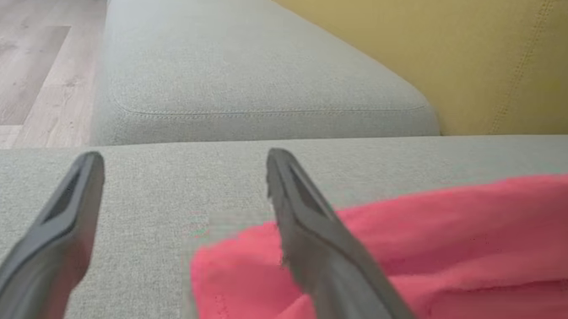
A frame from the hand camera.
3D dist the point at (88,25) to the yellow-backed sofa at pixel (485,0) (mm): 2065
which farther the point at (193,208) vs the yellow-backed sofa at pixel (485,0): yellow-backed sofa at pixel (485,0)
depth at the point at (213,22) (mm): 914
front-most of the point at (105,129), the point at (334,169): point at (334,169)
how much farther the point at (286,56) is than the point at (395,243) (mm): 509
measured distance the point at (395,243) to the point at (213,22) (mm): 792
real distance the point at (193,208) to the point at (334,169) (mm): 152
